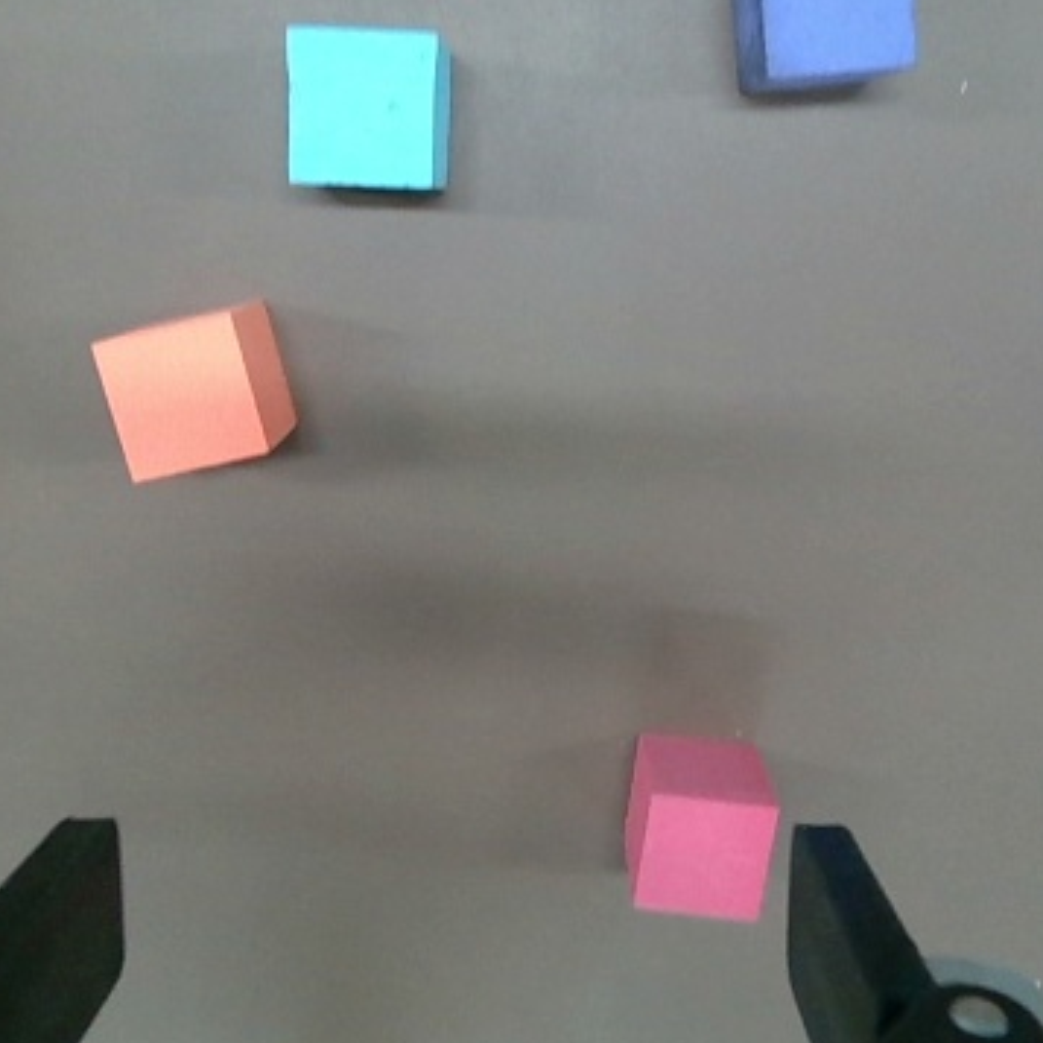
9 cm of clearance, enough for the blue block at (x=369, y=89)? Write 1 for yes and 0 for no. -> 1
